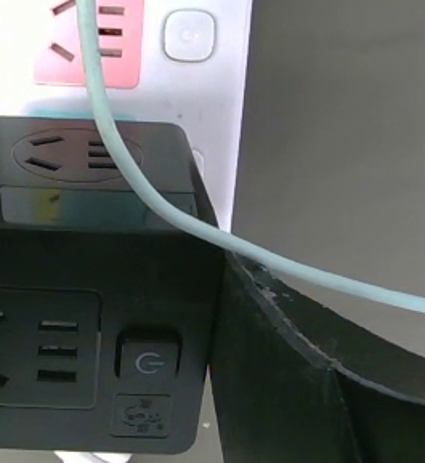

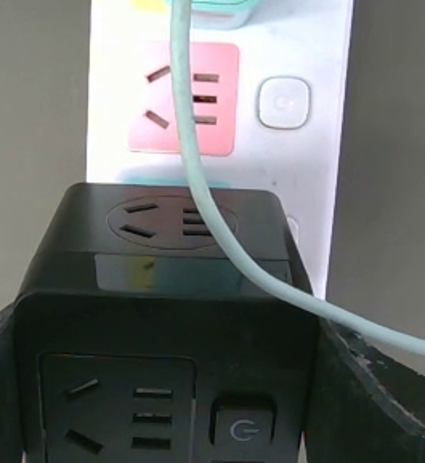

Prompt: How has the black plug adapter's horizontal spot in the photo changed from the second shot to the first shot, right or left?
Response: Left.

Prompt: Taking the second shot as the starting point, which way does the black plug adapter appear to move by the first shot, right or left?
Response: Left.

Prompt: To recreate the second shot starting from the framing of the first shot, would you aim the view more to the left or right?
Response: Left.

